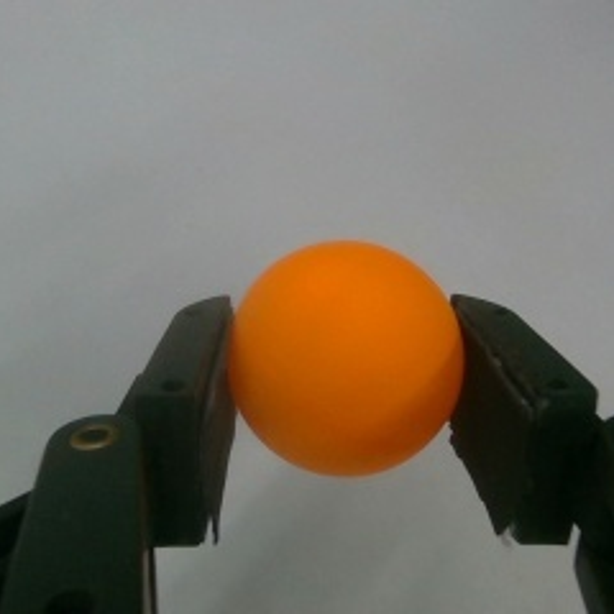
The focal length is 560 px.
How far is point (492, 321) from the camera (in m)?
0.09
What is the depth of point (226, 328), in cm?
9.2
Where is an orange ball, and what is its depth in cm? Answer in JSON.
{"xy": [344, 372], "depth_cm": 6.9}
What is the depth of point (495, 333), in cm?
8.3
